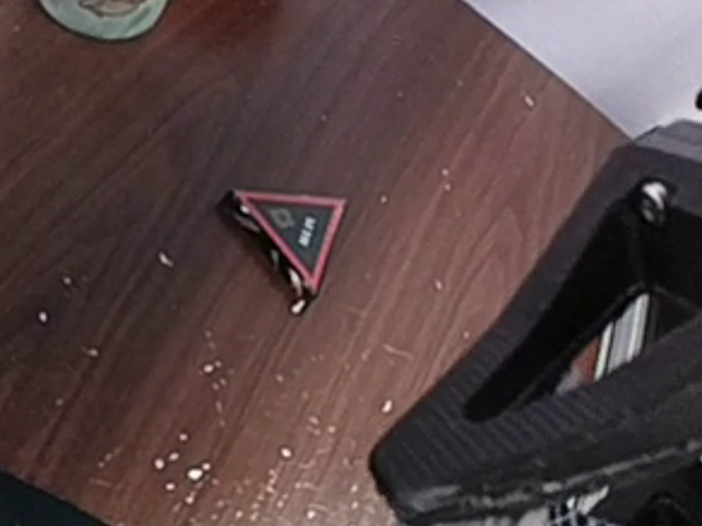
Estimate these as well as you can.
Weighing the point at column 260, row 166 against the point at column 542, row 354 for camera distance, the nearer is the point at column 542, row 354.
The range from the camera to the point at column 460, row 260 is 0.466m.
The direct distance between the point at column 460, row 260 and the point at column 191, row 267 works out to 0.168m.
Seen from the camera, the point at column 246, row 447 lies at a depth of 0.335m.
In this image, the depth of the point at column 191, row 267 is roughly 0.369m.
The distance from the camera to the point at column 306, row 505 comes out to 0.336m.
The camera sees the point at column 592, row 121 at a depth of 0.650m.
